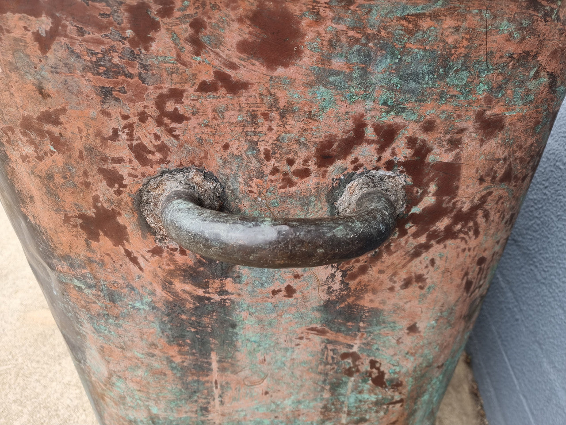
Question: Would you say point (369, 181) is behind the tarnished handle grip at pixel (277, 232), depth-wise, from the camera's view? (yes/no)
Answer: yes

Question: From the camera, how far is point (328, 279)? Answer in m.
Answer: Looks like 0.599 m.

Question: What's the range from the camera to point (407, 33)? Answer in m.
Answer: Roughly 0.469 m from the viewpoint.

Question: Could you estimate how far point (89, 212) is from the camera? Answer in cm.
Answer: Looks like 56.5 cm.

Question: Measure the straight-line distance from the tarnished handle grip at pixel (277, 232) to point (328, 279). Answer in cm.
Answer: Best guess: 15.0 cm.

